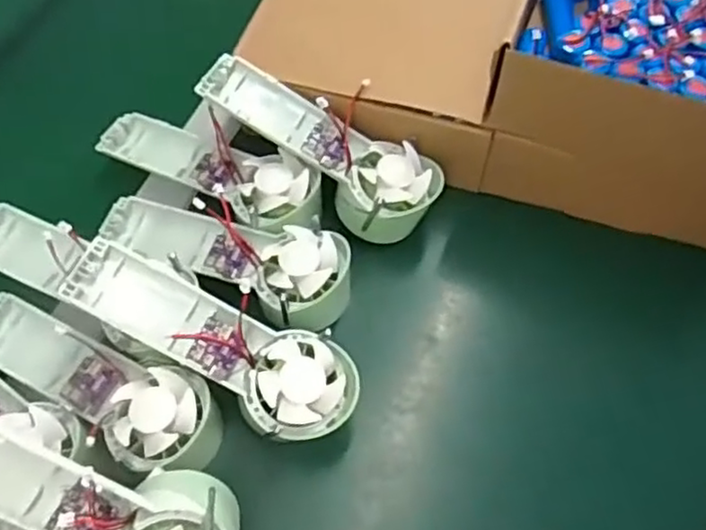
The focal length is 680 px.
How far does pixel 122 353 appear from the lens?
0.413 meters

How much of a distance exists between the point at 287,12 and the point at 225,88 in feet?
0.289

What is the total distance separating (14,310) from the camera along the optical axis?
43.7cm

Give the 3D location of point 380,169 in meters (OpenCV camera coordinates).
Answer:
(0.018, -0.064, 0.458)

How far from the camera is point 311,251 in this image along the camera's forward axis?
43.6 cm

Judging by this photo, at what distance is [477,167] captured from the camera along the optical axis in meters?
0.504

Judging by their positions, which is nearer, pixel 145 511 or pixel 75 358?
pixel 145 511

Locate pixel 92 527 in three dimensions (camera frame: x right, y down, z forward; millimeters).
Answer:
(-129, 130, 335)

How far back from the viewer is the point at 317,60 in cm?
48.6

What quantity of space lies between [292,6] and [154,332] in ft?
0.885

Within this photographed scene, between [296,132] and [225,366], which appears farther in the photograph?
[296,132]

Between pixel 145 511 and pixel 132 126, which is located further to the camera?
pixel 132 126

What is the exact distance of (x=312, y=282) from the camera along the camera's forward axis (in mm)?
427

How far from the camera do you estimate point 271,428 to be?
0.381 m

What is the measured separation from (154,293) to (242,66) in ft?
0.573

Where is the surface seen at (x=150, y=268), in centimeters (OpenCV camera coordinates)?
(-11.9, 0.2, 40.0)

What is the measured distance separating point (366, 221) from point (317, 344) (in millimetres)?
106

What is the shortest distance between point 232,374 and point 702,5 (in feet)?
1.168

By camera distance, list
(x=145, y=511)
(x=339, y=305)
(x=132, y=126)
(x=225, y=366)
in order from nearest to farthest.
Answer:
(x=145, y=511)
(x=225, y=366)
(x=339, y=305)
(x=132, y=126)

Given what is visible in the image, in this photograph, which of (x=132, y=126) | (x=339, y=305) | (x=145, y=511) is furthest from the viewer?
(x=132, y=126)

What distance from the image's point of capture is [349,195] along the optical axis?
1.522 feet

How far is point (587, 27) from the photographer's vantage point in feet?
1.333

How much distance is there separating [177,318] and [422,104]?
215mm
